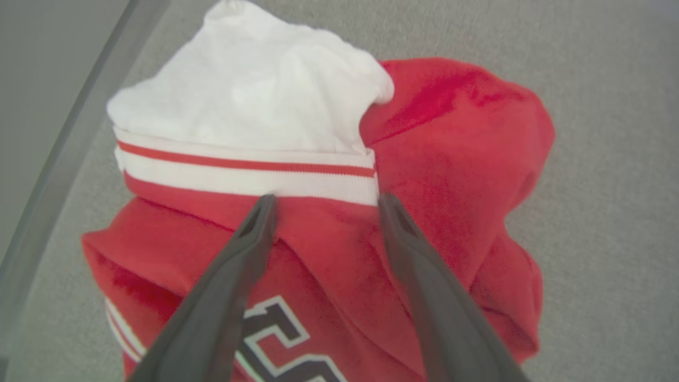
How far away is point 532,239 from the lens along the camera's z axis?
0.150 m

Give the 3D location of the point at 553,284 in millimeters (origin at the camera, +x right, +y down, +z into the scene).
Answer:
(127, 60, 148)

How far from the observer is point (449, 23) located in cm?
16.8

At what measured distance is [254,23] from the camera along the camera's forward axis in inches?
4.95

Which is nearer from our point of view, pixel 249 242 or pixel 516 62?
pixel 249 242

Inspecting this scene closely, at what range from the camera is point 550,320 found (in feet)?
0.478

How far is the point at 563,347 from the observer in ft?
0.475

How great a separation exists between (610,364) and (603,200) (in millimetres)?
101

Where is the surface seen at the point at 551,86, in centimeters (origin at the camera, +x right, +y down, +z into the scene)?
(14.1, -6.3, 16.5)

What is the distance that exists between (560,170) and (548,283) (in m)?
0.069

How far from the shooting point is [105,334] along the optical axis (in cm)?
14.1

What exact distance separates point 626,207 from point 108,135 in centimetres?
33.3

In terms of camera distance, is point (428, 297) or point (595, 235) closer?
point (428, 297)

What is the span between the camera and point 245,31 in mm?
125

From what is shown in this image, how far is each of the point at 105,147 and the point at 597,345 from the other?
1.071 feet

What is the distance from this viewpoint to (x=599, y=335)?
14.6 cm

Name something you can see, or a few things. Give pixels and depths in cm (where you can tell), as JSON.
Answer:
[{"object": "pale rail", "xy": [53, 158]}, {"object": "garment", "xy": [451, 158]}, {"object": "black white-outlined letters", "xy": [276, 329], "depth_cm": 8.8}]

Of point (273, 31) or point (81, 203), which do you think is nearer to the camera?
point (273, 31)
